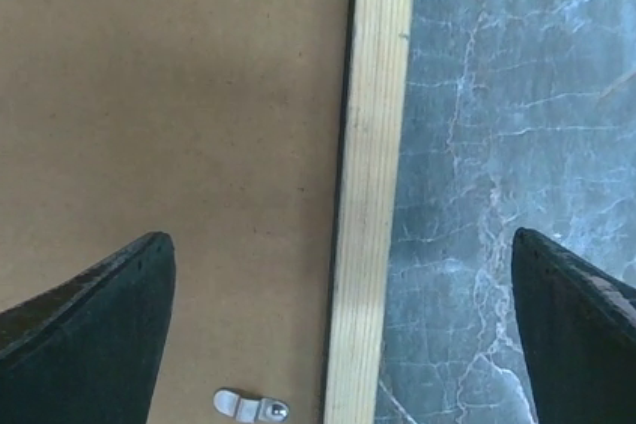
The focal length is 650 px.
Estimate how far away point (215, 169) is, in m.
0.183
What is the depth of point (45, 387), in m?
0.085
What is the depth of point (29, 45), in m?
0.175
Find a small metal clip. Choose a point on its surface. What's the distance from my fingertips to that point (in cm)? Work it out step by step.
Where the fingertips would meet: pixel (340, 247), depth ~ 14.9 cm
Small metal clip: pixel (251, 411), depth ~ 19.8 cm
Ahead = object depth - fingertip depth = 19.8 - 14.9 = 4.9 cm
Right of the fingertips ~ -2.8 cm
Down from the fingertips ~ 5.6 cm
Straight-line distance = sqrt(ahead**2 + right**2 + down**2) = sqrt(4.9**2 + (-2.8)**2 + 5.6**2) = 8.0 cm
